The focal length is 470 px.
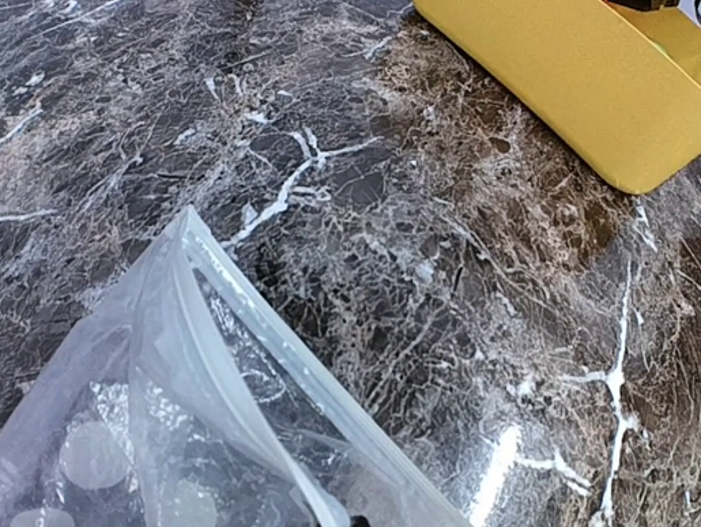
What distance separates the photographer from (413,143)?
0.293 m

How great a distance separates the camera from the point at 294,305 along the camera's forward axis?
0.216 m

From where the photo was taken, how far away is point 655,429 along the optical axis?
227 mm

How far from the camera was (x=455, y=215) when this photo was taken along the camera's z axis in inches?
10.60

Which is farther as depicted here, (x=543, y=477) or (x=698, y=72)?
(x=698, y=72)

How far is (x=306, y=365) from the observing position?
200 millimetres

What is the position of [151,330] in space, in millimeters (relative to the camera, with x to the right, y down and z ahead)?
(-87, 29, 191)

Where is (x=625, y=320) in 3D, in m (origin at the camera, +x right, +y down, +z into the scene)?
(0.177, 0.034, 0.263)

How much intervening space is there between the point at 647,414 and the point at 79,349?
1.006ft

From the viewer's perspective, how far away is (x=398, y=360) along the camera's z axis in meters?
0.214

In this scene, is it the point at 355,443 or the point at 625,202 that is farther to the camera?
the point at 625,202

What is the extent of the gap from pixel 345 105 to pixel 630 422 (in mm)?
265

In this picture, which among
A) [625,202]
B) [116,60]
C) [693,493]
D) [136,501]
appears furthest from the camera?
[625,202]

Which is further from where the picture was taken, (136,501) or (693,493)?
(693,493)

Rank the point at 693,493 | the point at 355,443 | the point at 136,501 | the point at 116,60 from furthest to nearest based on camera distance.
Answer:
the point at 116,60 > the point at 693,493 > the point at 355,443 > the point at 136,501

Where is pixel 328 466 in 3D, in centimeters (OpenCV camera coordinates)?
(-0.8, 8.2, 17.7)

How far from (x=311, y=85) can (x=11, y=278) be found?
220mm

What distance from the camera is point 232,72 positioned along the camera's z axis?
11.49 inches

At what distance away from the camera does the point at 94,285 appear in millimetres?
196

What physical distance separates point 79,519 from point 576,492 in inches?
9.13

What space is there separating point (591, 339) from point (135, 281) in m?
0.248

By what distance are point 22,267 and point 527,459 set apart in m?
0.265

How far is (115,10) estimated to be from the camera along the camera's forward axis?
1.014 ft
